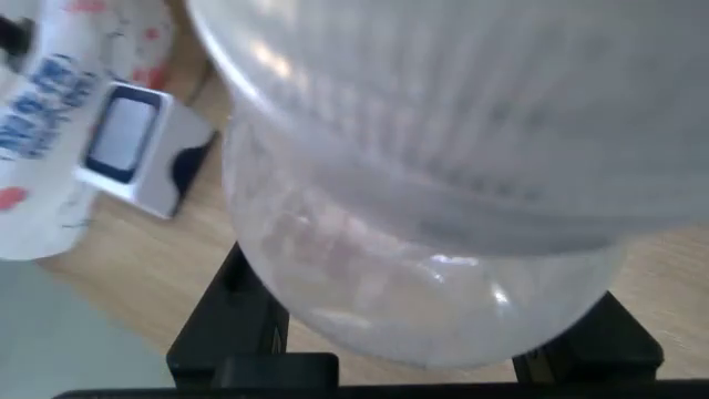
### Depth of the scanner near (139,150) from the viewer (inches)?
13.3

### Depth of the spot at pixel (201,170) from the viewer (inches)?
15.1

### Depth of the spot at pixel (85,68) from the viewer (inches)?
13.8

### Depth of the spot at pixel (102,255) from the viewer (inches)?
15.4

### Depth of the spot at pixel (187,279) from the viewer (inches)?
13.7

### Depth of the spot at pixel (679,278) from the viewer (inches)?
9.3

